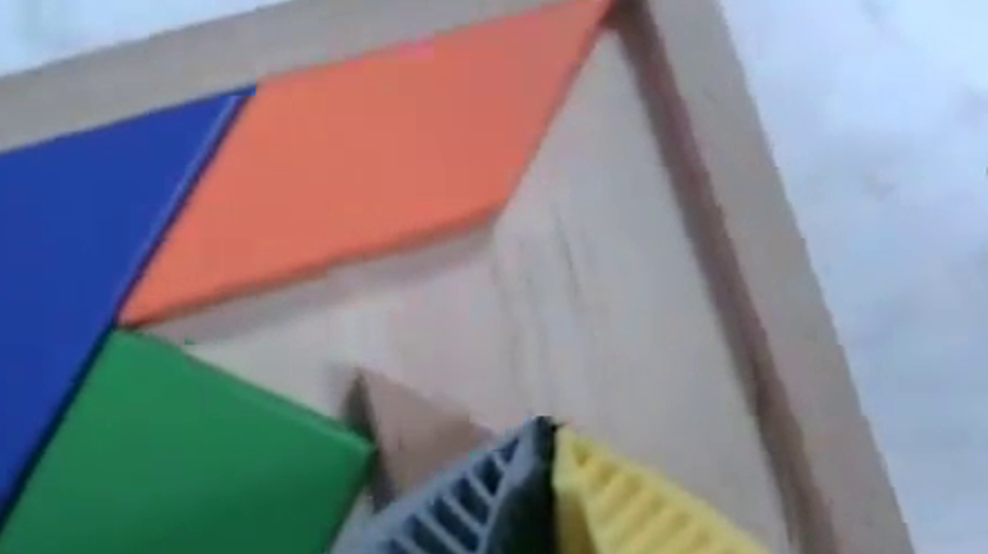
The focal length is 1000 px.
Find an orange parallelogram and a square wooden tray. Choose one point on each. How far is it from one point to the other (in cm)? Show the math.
Orange parallelogram: at (392, 150), depth ≈ 13.3 cm
Square wooden tray: at (639, 301), depth ≈ 14.2 cm
Difference in the image plane ≈ 3.9 cm
Depth difference = 14.2 − 13.3 = 0.9 cm
Straight-line distance = √(difference in the image plane² + depth difference²) = √(3.9² + 0.9²) = 4.0 cm
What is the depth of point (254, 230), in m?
0.13
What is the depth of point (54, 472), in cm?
12.2
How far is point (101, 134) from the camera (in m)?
0.13
